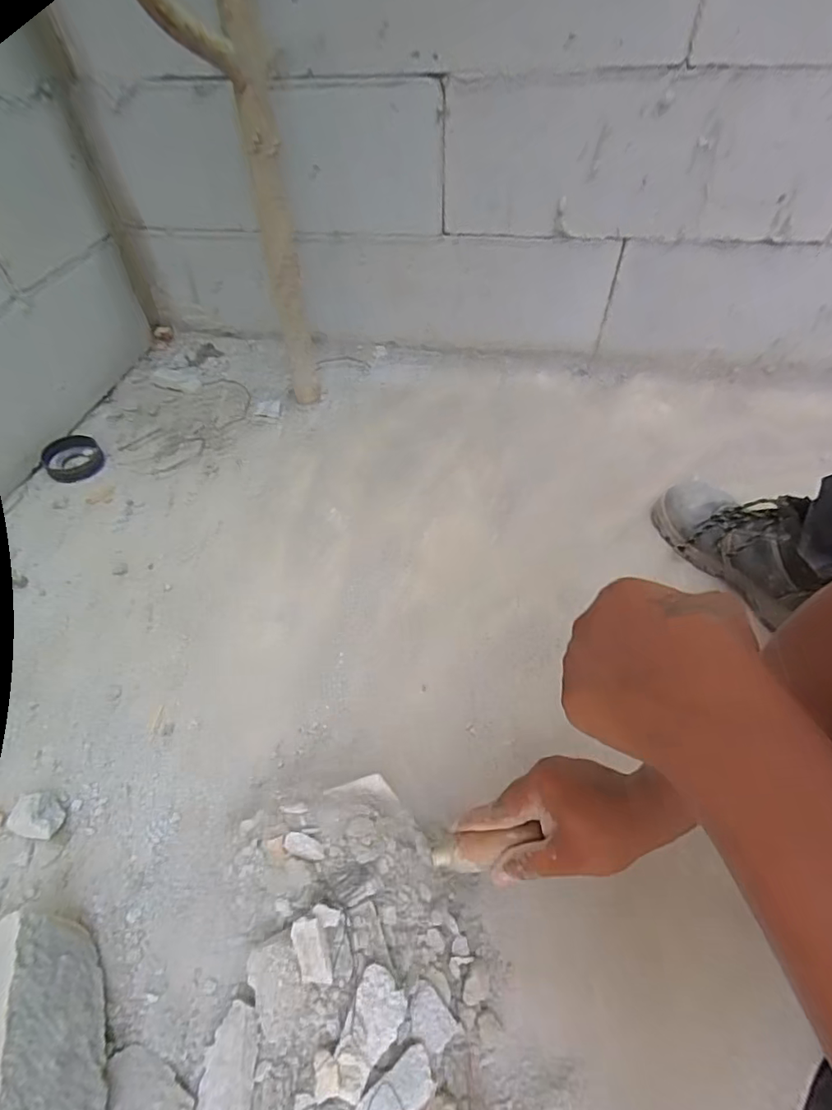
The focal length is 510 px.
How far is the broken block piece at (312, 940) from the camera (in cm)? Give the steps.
Endpoints: (318, 904), (308, 984)
True size ~ 5.6 cm
Apparent size = sqrt((318 - 308)**2 + (984 - 904)**2) = 81 px
Depth = focal length * true size / apparent size = 510 * 5.6 / 81 = 35.3 cm
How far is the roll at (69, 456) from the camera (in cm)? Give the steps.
Endpoints: (40, 458), (105, 458)
True size ~ 10.3 cm
Apparent size = 105 - 40 = 65 px
Depth = focal length * true size / apparent size = 510 * 10.3 / 65 = 80.8 cm
